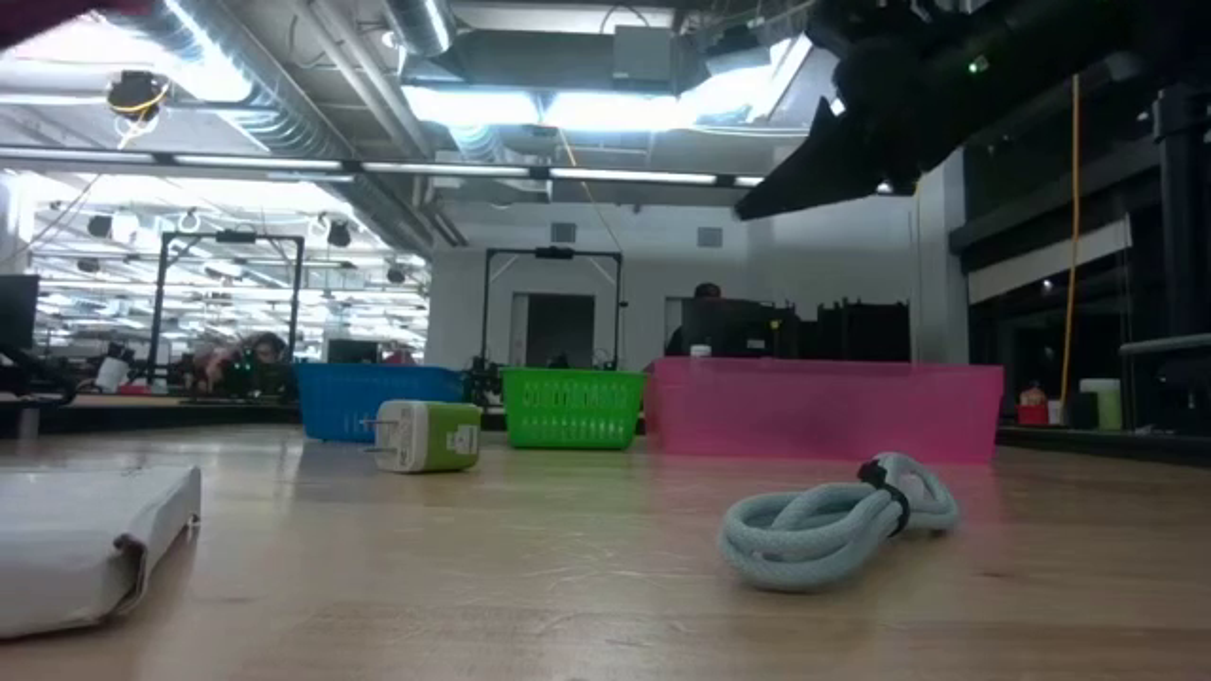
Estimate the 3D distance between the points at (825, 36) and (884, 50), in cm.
10.6
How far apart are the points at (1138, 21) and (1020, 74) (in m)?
0.054
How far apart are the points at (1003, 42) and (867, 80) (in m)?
0.098
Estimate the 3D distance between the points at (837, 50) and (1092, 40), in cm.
12.2
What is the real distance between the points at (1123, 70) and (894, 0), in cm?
13.2
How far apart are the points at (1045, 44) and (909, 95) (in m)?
0.101
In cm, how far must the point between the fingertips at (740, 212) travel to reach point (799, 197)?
3.8
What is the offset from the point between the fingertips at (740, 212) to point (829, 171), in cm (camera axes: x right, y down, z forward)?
4.4, -1.7, -3.1
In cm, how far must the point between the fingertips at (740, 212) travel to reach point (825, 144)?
6.2
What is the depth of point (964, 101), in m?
0.316
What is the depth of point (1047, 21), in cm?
29.9
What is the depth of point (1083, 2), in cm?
29.4
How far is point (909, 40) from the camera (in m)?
0.316
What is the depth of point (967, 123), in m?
0.325
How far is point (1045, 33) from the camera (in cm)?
30.0
